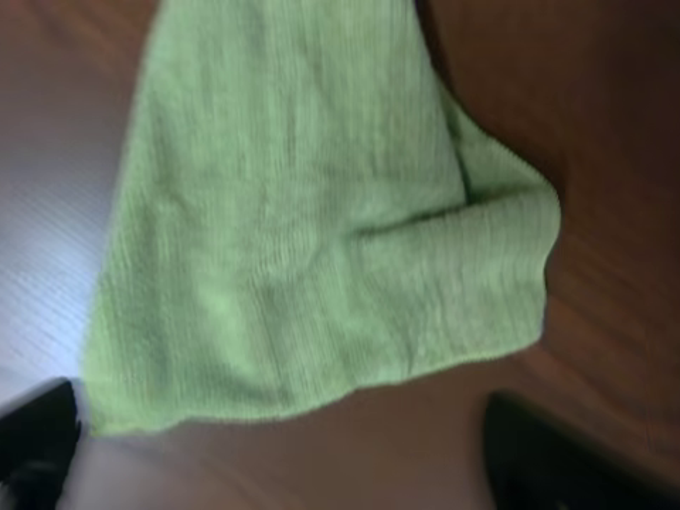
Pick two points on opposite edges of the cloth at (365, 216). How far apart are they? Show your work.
Physical size ≈ 25.6 cm
Opposite edges: (114, 216), (558, 216)
Apparent size = 558 - 114 = 444 px
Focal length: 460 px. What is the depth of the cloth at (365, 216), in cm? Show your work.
Distance from the camera = focal length · physical size / apparent size = 460 · 25.6 / 444 = 26.5 cm
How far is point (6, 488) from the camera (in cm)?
7.4
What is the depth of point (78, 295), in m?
0.279
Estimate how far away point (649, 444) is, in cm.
28.5
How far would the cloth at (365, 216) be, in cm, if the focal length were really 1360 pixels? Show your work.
Distance from the camera = focal length · physical size / apparent size = 1360 · 25.6 / 444 = 78.4 cm
